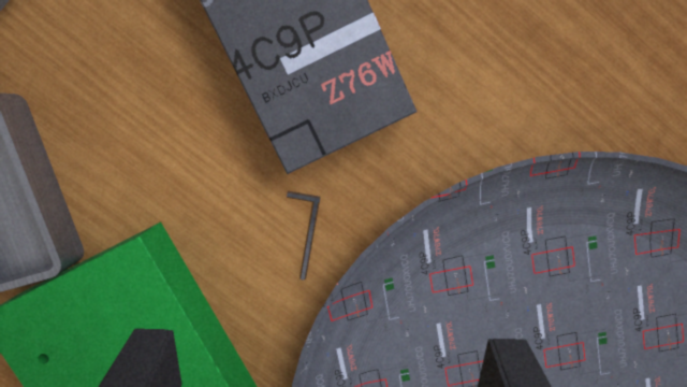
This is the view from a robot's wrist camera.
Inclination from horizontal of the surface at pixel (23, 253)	0 deg
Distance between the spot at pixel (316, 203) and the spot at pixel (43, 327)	13.0 cm
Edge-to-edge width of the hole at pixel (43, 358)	0.5 cm
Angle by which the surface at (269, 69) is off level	0 deg
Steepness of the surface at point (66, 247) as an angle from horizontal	90 deg
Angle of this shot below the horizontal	80 deg
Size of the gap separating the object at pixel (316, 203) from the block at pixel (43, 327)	4.6 cm
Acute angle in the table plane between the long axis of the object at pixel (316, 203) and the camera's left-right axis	80 deg
